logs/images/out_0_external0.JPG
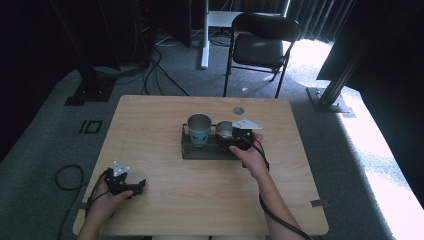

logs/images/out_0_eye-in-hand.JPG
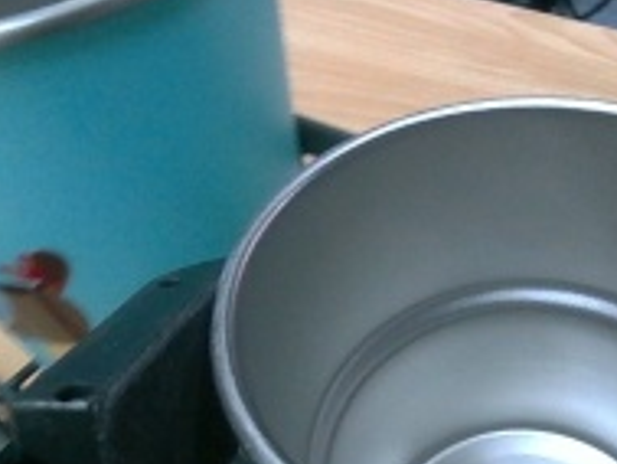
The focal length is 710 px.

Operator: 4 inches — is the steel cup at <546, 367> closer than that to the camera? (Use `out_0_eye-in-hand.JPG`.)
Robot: No.
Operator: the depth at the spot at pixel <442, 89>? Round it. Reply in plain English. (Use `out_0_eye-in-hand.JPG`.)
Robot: I'd say 14 inches.
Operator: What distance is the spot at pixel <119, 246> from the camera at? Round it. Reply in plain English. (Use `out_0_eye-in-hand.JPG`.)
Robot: I'd estimate 5 inches.
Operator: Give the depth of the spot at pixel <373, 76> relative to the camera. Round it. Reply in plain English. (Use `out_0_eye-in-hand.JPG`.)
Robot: Somewhere near 15 inches.
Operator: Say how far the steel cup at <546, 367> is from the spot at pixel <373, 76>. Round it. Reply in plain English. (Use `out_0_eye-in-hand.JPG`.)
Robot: My estimate is 10 inches.
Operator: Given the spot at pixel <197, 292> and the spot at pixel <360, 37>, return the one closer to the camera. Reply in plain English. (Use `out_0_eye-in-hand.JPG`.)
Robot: I'd say the spot at pixel <197, 292>.
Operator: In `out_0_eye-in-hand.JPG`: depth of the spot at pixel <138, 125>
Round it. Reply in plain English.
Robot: Depth: 4 inches.
